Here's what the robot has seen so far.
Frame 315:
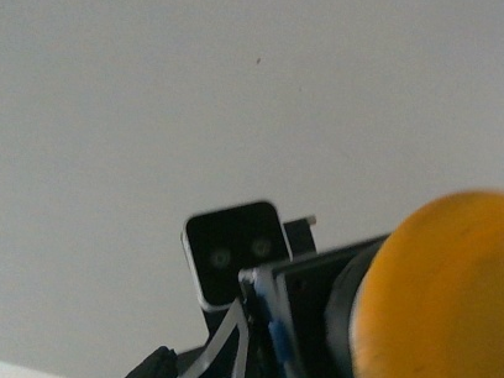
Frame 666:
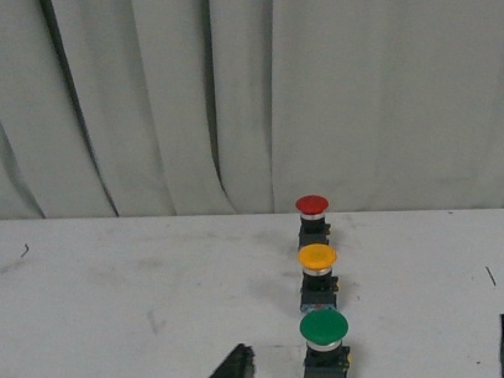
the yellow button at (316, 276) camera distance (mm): 473
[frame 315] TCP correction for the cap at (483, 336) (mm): 14 to the right, then 26 up
